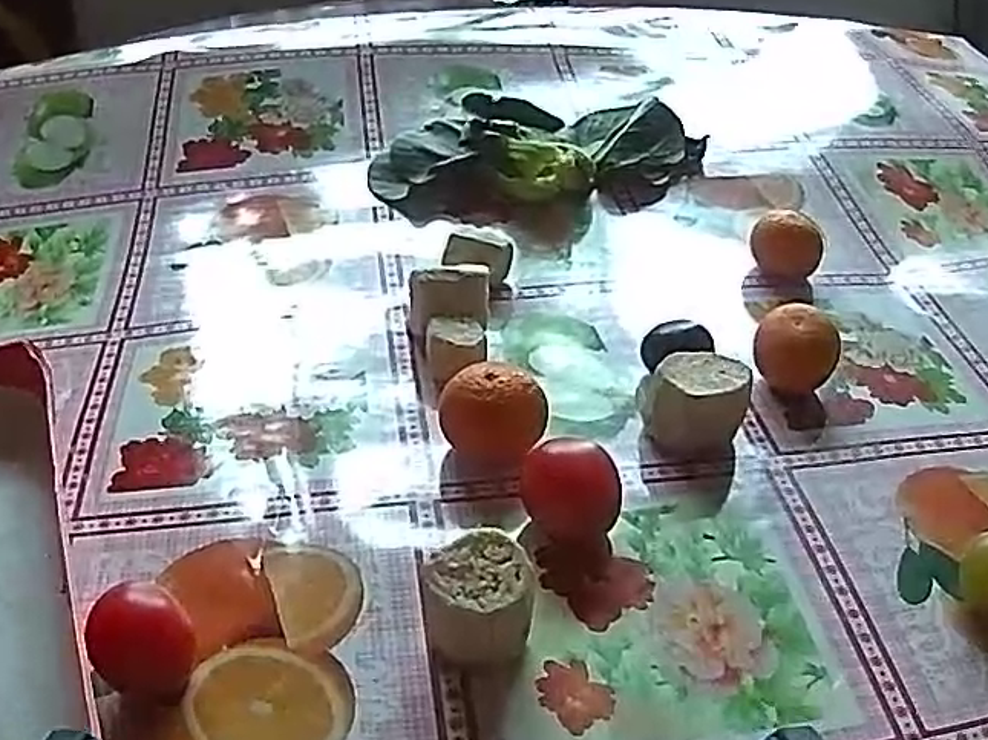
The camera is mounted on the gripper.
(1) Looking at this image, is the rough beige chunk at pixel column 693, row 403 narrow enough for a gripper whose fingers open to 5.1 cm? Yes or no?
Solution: Yes
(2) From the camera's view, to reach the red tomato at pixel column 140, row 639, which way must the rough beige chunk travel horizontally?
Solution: left
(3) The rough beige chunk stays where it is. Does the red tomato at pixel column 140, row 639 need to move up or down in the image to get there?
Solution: up
